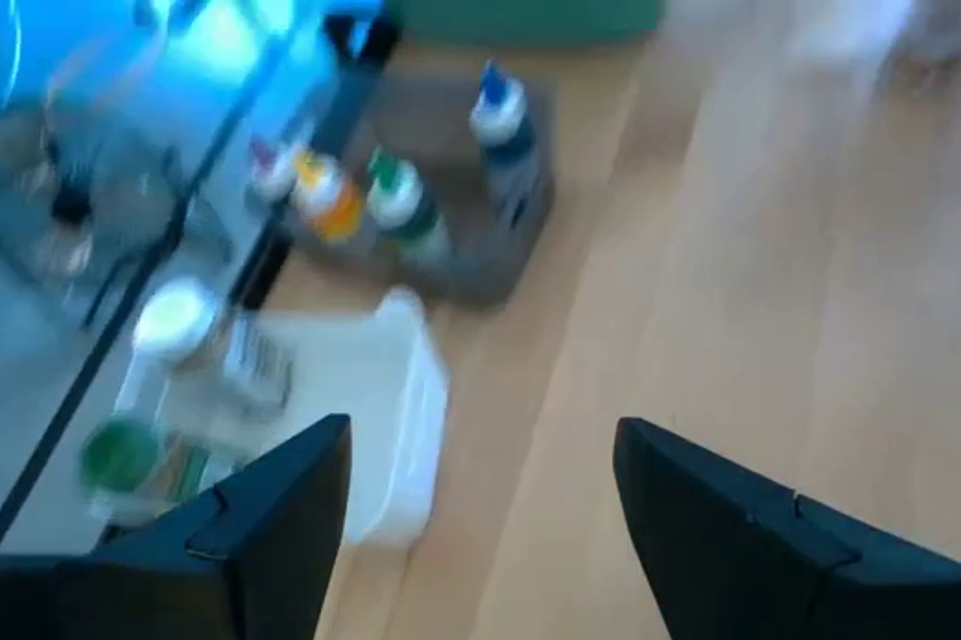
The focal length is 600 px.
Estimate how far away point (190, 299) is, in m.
0.35
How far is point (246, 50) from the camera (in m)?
2.28
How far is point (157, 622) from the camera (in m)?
0.05
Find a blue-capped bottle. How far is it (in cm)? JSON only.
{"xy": [500, 122], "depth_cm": 36.2}
